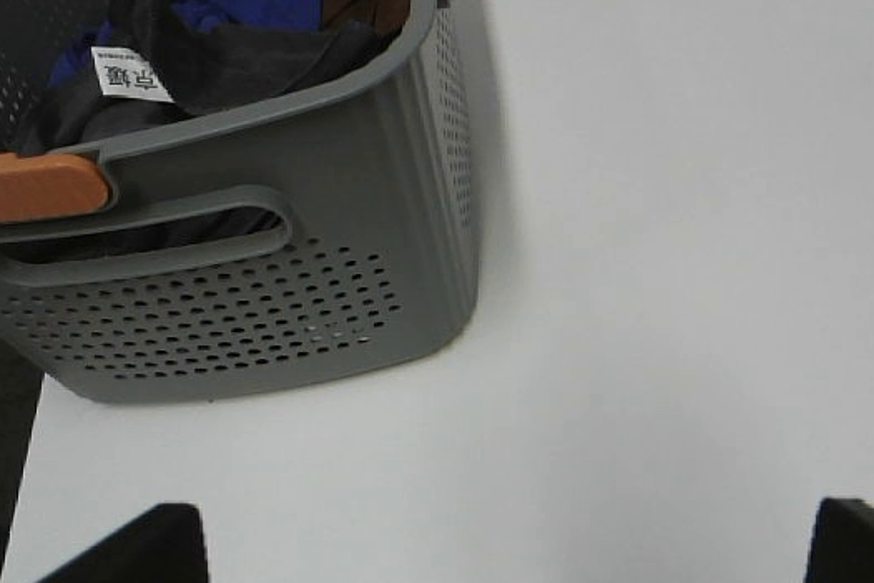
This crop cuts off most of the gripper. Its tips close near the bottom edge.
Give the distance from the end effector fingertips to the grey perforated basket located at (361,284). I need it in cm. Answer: approximately 26.6 cm
